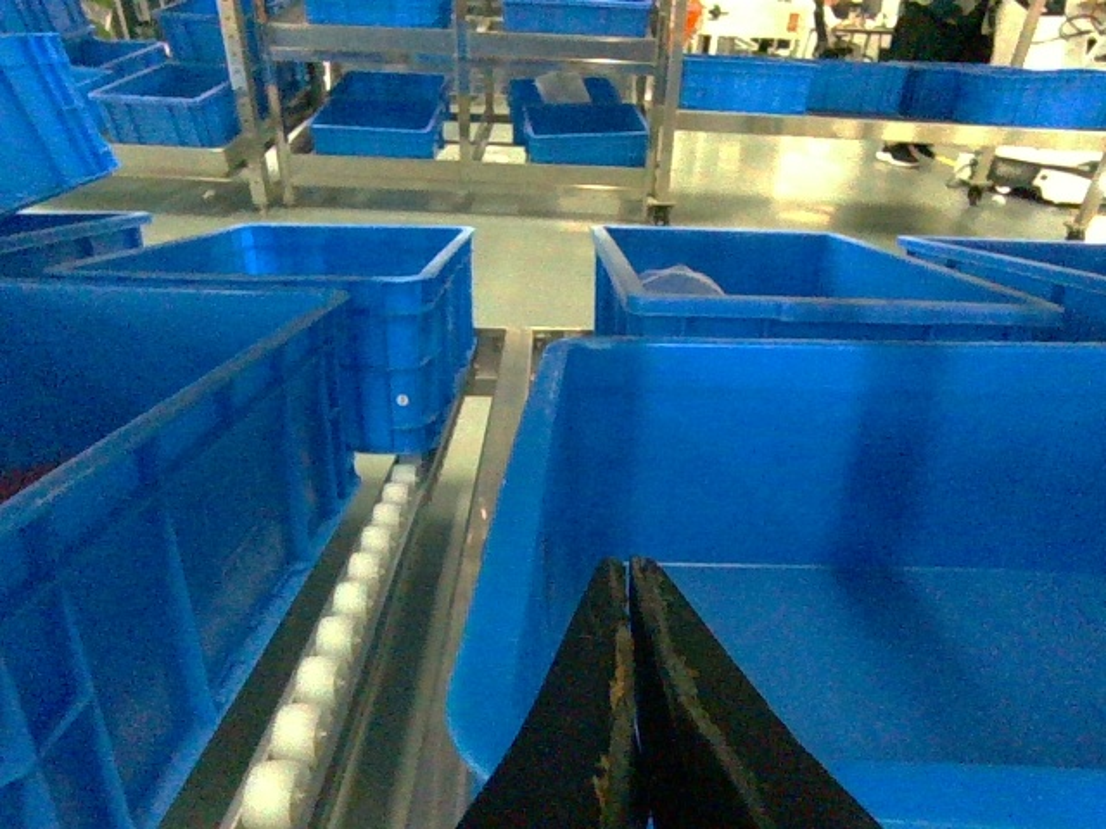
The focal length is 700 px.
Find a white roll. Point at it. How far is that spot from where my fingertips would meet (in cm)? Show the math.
Where the fingertips would meet: pixel (630, 587), depth: about 10.0 cm
White roll: pixel (279, 784), depth: about 32.3 cm
Ahead = object depth - fingertip depth = 32.3 - 10.0 = 22.3 cm
Right of the fingertips: about -14.4 cm
Down from the fingertips: about 14.4 cm
Distance = sqrt(ahead^2 + right^2 + down^2) = sqrt(22.3^2 + (-14.4)^2 + 14.4^2) = 30.2 cm
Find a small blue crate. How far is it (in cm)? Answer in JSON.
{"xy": [819, 285], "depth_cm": 97.6}
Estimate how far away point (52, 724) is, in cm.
23.3
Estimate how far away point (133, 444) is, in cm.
26.7
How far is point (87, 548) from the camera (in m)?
0.247
